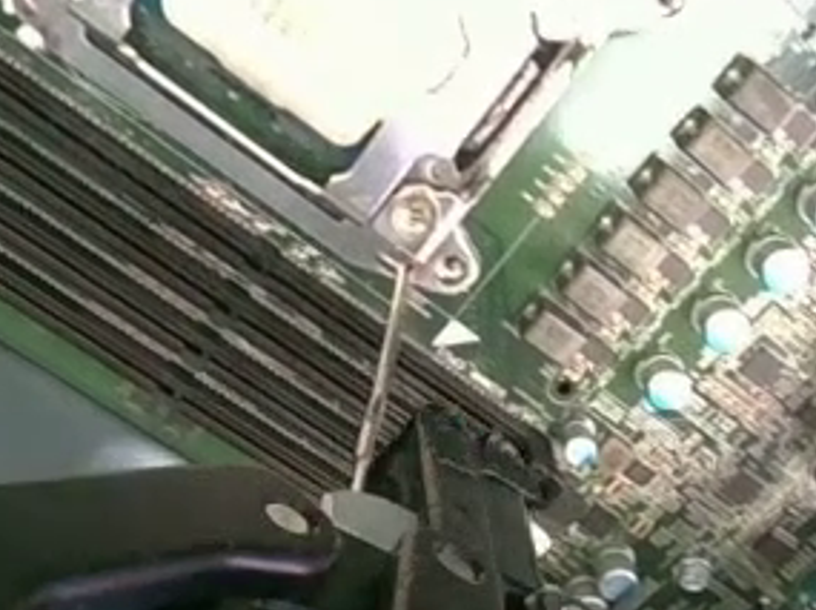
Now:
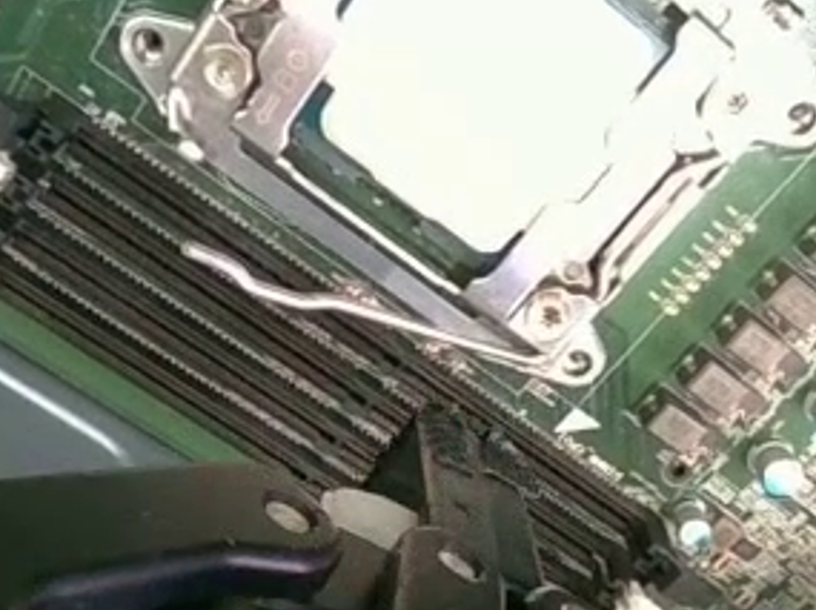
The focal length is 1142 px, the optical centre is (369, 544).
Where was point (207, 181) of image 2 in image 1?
[54, 74]
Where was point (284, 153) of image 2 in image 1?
[127, 39]
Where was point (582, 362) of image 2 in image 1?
[457, 269]
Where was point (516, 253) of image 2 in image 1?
[375, 146]
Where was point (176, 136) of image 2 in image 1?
[13, 20]
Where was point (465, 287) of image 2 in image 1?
[325, 186]
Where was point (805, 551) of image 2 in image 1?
[702, 475]
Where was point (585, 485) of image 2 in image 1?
[467, 403]
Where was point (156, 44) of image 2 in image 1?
out of view
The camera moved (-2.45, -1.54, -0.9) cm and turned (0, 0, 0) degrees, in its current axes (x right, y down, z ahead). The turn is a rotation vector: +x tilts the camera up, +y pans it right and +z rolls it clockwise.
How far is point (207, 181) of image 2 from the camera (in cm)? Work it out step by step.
In image 1: (54, 74)
Lens distortion: small
With the camera's turn undone = (54, 74) rotated by (0, 0, 0) degrees = (54, 74)
Parallax in x = 54 - 207 = -153 px
Pixels from centre = 54 - 369 = -315 px
Depth = (focal length × move right - pixels from centre × move ahead) / parallax = (1142 × (-2.45) - (-315) × (-0.9)) / (-153) = (-2797.9 - 283.5) / (-153) = -3081.4 / (-153) = 20.1 cm
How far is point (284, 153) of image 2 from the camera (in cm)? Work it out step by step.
In image 1: (127, 39)
Lens distortion: small
With the camera's turn undone = (127, 39) rotated by (0, 0, 0) degrees = (127, 39)
Parallax in x = 127 - 284 = -157 px
Pixels from centre = 127 - 369 = -242 px
Depth = (focal length × move right - pixels from centre × move ahead) / parallax = (1142 × (-2.45) - (-242) × (-0.9)) / (-157) = (-2797.9 - 217.8) / (-157) = -3015.7 / (-157) = 19.2 cm
